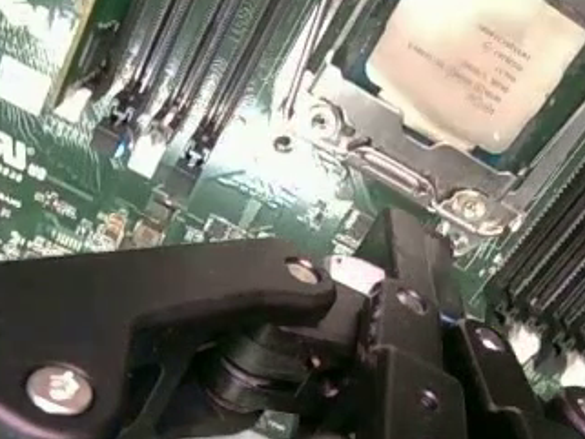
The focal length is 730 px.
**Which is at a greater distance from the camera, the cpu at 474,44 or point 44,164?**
Point 44,164.

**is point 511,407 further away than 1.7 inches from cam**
Yes.

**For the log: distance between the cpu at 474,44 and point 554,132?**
About 1.3 inches.

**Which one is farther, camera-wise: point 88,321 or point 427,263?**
Point 427,263.

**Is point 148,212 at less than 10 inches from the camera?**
Yes.

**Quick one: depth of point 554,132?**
About 7.3 inches.

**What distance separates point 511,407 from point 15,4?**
About 6.2 inches.

